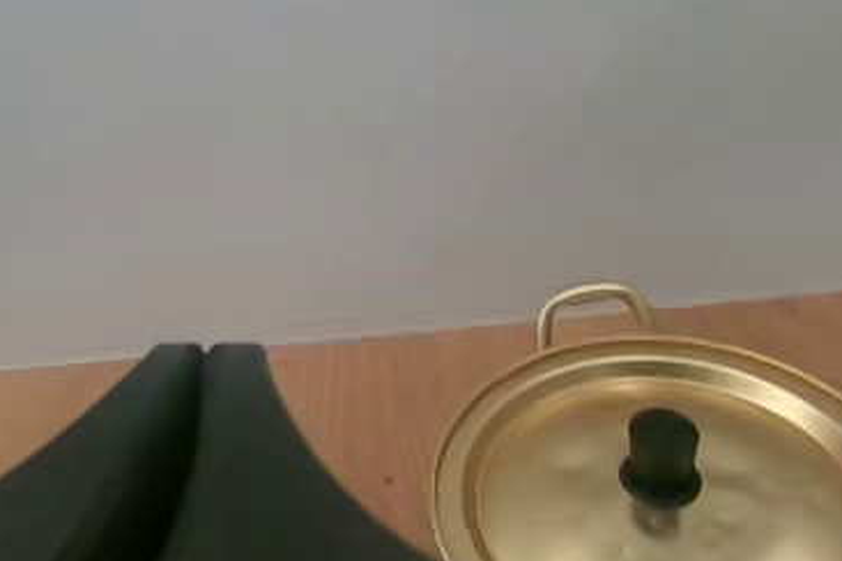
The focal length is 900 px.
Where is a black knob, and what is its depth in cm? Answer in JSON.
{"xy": [663, 477], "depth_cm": 30.8}
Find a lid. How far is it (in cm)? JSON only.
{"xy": [705, 529], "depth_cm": 30.0}
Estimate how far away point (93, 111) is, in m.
0.49
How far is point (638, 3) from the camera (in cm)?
44.7
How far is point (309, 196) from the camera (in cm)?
51.0
